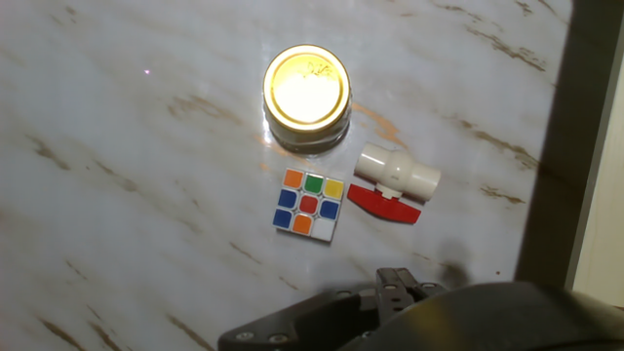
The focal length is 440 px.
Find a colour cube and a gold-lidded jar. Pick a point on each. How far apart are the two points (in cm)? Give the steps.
Colour cube: pixel (307, 204), depth ≈ 38.6 cm
Gold-lidded jar: pixel (306, 88), depth ≈ 35.8 cm
Offset in the image plane ≈ 9.6 cm
Depth offset = 38.6 − 35.8 = 2.8 cm
Straight-line distance = √(offset in the image plane² + depth offset²) = √(9.6² + 2.8²) = 10.0 cm
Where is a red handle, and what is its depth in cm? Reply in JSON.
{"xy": [384, 205], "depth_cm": 42.6}
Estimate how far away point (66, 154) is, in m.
0.44
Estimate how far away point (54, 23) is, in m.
0.45
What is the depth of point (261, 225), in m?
0.44
